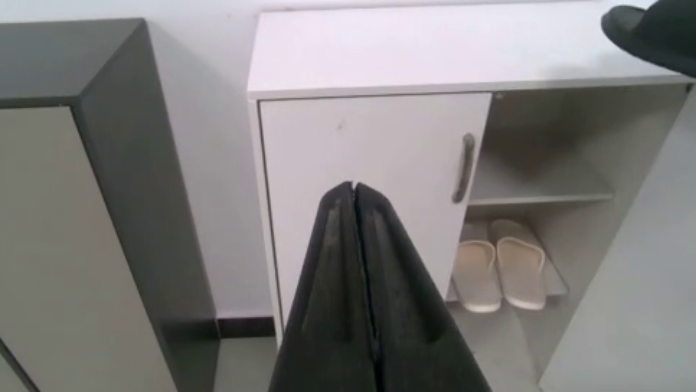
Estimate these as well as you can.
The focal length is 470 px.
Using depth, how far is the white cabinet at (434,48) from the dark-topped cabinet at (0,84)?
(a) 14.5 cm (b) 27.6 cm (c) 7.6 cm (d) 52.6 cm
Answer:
(d)
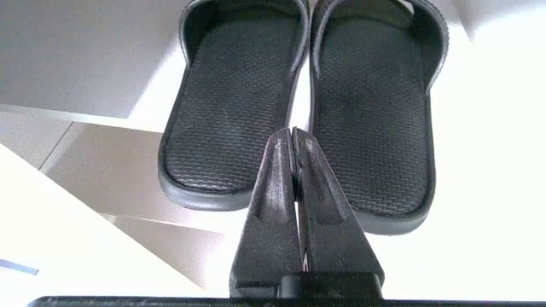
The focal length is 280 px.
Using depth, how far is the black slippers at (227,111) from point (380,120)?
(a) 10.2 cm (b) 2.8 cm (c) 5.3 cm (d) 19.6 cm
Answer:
(a)
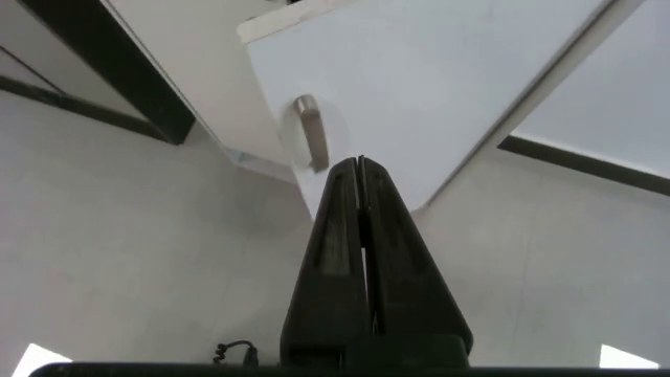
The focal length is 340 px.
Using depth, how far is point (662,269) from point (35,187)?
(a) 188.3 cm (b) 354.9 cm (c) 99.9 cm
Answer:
(a)
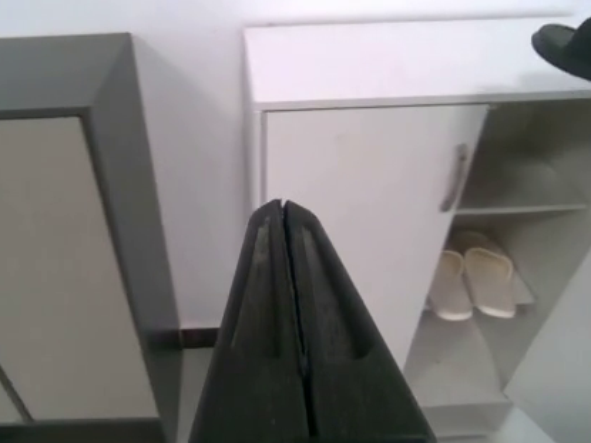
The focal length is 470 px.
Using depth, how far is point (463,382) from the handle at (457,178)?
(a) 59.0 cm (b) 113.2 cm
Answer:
(a)
